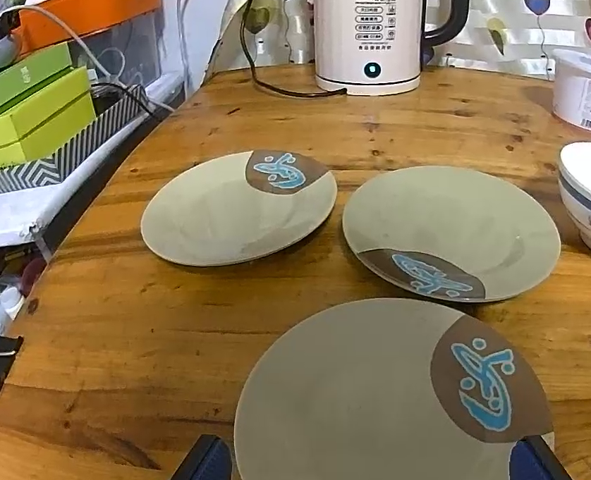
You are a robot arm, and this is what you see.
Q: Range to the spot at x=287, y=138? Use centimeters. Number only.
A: 44.8
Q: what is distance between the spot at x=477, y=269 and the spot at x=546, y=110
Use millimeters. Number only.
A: 391
